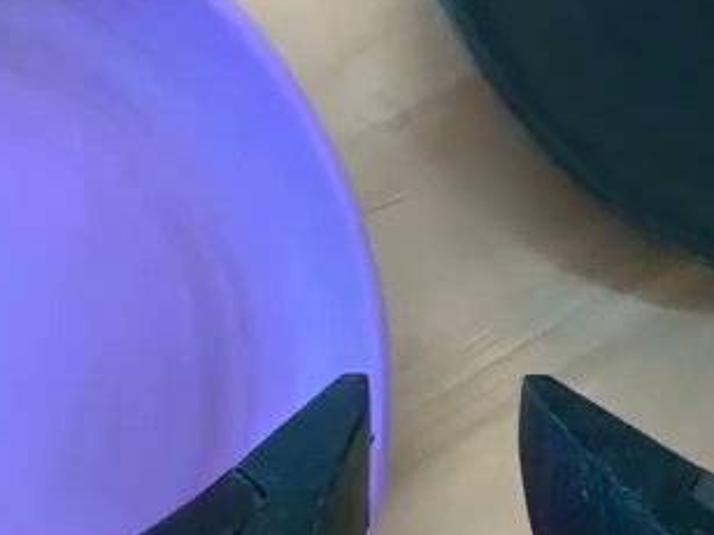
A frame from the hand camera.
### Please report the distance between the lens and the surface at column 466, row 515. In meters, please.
0.156 meters

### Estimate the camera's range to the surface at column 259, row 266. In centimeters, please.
14.5 centimeters

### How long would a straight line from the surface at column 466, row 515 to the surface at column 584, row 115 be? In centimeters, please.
8.5 centimeters

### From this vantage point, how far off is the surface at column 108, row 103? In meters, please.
0.147 meters

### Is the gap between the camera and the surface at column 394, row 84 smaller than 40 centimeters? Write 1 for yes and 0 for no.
1

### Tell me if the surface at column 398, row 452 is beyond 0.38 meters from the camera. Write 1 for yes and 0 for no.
0

